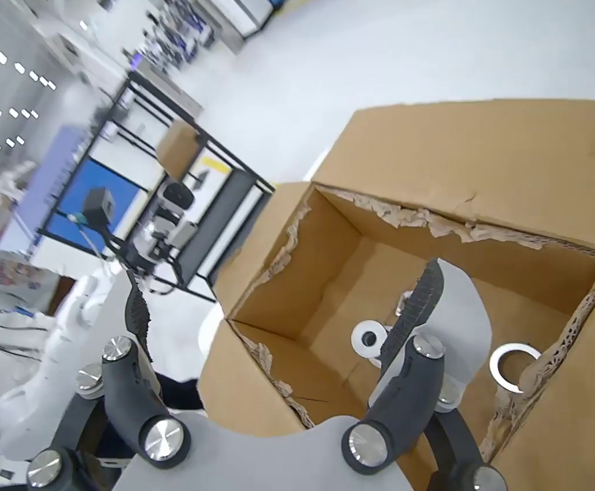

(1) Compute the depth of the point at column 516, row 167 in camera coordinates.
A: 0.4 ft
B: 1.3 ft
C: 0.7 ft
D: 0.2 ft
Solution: C
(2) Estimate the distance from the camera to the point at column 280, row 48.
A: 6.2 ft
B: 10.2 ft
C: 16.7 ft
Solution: B
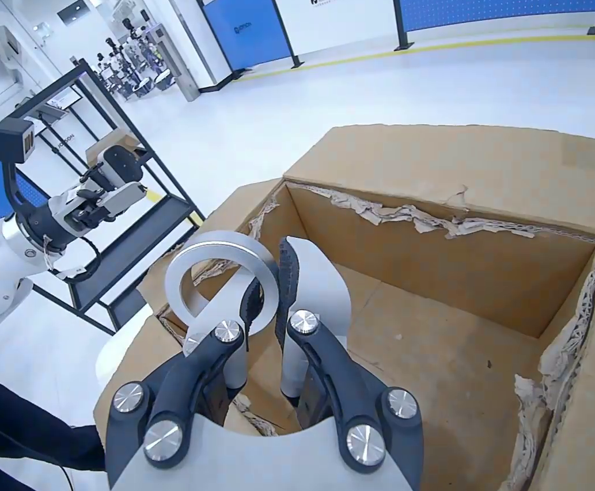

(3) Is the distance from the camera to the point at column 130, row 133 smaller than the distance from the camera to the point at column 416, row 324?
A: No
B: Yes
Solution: A
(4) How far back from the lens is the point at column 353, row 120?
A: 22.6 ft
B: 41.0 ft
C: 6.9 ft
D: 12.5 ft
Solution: C
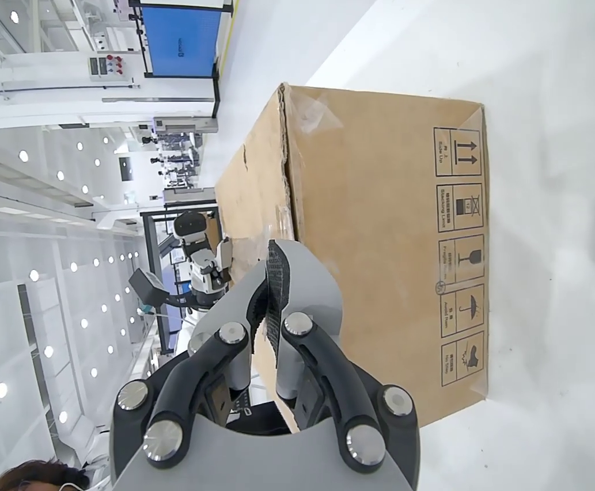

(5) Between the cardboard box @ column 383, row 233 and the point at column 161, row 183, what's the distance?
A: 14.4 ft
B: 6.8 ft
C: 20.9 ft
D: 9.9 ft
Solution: C
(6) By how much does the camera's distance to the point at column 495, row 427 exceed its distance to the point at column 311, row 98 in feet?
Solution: 0.2 ft.
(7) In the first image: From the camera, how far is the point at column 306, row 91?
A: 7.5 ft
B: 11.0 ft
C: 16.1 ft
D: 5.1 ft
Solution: A
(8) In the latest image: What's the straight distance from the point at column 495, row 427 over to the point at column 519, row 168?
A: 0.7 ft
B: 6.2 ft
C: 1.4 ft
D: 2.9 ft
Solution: A
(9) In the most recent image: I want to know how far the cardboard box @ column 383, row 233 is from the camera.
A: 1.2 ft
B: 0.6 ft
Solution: B
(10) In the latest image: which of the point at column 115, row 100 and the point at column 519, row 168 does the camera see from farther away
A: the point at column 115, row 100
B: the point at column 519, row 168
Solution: A
